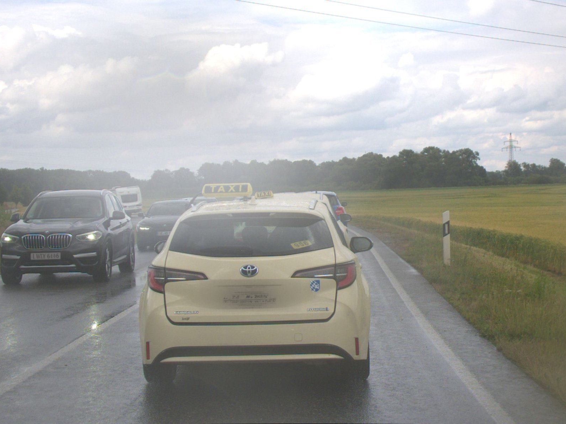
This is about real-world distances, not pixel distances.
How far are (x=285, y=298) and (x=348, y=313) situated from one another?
0.45m

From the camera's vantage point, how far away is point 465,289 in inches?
671

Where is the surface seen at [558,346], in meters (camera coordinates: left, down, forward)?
(-2.44, 1.18, 10.70)

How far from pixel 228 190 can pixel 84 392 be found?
6.44ft

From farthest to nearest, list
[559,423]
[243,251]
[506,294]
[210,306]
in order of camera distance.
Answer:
[506,294] > [243,251] > [210,306] > [559,423]

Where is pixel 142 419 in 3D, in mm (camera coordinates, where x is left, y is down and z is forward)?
(950, 1395, 8199)

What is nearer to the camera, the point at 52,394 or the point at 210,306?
the point at 210,306

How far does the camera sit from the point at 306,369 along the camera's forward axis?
834 centimetres

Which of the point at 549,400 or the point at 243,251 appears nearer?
the point at 549,400

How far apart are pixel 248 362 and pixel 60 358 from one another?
3347mm

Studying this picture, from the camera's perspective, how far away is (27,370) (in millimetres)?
10573

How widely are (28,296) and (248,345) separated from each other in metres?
10.8

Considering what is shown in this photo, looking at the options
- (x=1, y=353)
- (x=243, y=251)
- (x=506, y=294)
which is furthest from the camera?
(x=506, y=294)

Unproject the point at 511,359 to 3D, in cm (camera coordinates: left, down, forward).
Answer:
(-202, 130, 1071)

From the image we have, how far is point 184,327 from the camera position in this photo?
27.7 feet

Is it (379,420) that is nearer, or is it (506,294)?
(379,420)

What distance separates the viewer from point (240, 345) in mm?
8374

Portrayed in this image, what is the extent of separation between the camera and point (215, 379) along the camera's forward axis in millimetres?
8490

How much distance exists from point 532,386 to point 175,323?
292cm

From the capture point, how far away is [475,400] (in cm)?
862

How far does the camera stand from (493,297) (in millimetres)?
15040

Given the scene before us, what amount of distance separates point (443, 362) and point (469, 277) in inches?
333

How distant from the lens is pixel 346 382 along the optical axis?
8958mm
